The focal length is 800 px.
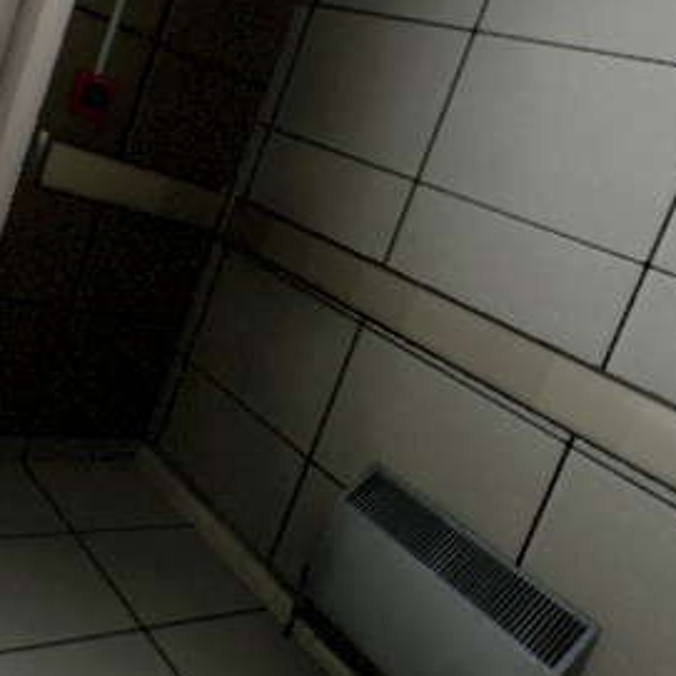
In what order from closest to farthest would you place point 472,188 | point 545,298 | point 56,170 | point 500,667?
point 500,667 < point 545,298 < point 472,188 < point 56,170

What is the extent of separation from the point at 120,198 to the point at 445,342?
1.30 metres

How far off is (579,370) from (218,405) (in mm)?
1511

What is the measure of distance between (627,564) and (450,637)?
18.9 inches

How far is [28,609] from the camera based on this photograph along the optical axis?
2.25m

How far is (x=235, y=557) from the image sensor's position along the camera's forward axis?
285cm

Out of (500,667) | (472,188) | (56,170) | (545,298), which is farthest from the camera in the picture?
(56,170)

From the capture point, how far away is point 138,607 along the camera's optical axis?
2.44m

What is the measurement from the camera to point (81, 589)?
242cm

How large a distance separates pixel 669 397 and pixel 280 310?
4.67ft

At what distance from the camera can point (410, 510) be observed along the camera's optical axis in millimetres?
2283

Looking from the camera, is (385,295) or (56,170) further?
(56,170)

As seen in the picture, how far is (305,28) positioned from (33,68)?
101 cm

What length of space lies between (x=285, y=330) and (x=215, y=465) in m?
0.60

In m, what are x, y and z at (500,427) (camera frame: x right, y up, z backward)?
(0.44, -0.24, -2.18)

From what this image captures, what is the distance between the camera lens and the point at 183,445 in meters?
3.18

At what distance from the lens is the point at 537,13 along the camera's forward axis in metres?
2.23

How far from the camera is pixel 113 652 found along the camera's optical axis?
2215 millimetres

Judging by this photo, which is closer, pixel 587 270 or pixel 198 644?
pixel 587 270

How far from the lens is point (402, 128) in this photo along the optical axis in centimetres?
255

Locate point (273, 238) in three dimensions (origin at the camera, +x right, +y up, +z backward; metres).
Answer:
(-0.23, 0.37, -2.87)

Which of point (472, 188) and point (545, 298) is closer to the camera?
point (545, 298)

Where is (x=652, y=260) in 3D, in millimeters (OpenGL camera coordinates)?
(768, 194, -1923)
